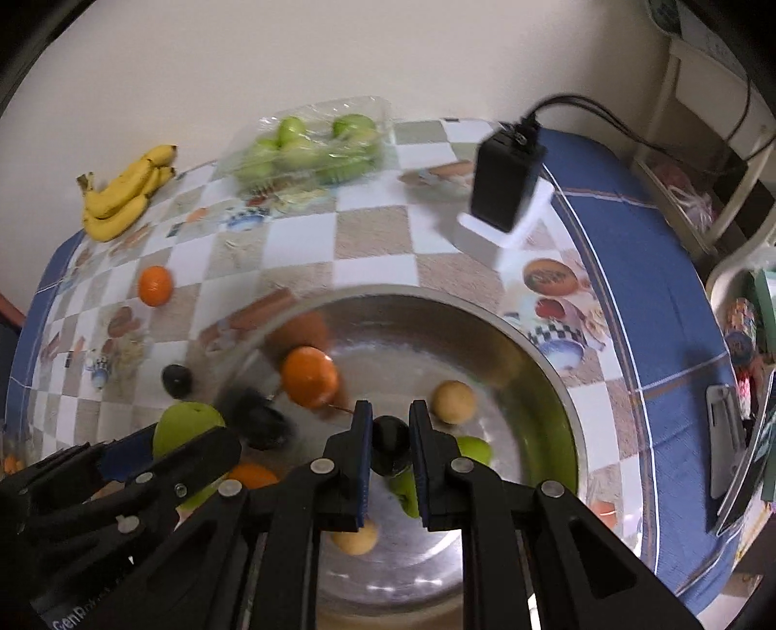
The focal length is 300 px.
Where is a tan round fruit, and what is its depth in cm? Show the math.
Pixel: (454, 403)
Edge pixels: (432, 399), (476, 405)
Size in the image = sqrt((476 - 432)**2 + (405 - 399)**2) = 44 px
Real size ~ 2.6 cm
Distance = focal length * real size / size in the image = 300 * 2.6 / 44 = 17.7 cm
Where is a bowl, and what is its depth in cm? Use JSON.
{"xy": [394, 342], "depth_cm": 19.8}
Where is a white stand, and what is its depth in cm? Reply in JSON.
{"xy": [478, 239], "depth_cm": 21.3}
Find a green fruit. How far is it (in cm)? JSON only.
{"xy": [292, 128], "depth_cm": 29.1}
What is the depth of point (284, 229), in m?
0.262
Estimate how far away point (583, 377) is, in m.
0.182
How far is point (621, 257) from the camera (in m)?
0.225
